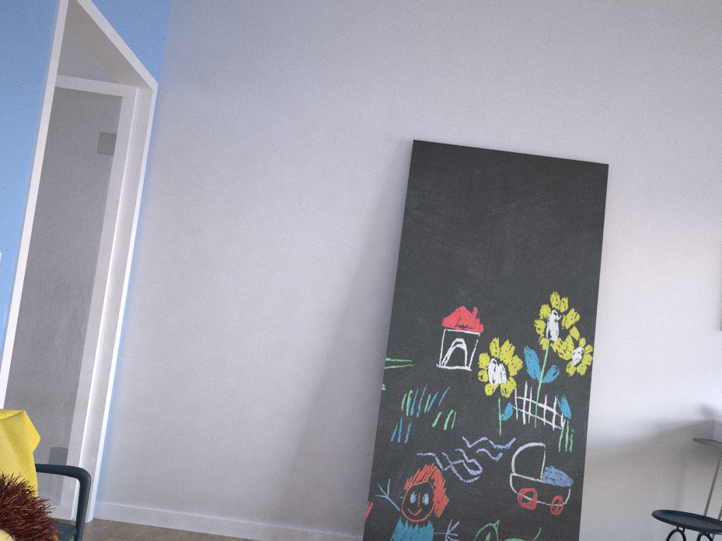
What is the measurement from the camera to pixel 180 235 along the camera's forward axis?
339cm

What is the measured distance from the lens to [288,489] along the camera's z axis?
3.25 meters

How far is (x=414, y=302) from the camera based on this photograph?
3.23 metres

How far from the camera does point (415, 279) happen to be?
3.25 metres

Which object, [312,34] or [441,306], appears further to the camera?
[312,34]

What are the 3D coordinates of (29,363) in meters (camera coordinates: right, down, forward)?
(-1.55, 0.44, 3.20)

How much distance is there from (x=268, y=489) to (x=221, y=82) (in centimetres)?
201

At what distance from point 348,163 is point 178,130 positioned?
2.82 ft

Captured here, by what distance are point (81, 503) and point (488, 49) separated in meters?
2.73

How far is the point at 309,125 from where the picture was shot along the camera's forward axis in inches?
136

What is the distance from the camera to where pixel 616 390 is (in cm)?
328

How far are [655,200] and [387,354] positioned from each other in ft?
4.99

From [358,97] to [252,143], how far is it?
57cm

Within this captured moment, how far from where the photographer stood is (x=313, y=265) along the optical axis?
11.0 ft

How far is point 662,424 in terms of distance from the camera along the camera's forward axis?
128 inches

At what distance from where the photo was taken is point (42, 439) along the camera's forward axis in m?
3.17

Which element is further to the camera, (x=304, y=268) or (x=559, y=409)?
(x=304, y=268)

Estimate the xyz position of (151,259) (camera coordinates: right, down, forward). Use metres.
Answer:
(-1.03, -0.05, 3.38)

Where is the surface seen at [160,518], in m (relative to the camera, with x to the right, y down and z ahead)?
(-0.96, 1.19, 3.23)

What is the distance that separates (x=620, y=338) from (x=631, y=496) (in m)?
0.75
